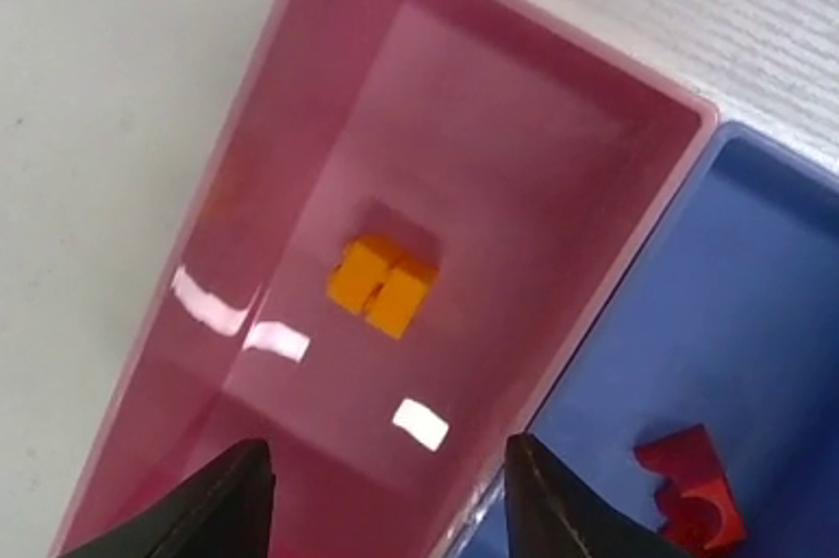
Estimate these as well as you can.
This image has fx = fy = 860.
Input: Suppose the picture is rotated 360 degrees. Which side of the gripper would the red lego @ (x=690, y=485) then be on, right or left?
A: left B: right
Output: B: right
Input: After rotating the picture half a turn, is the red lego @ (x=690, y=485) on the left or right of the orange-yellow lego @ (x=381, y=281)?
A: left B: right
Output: A: left
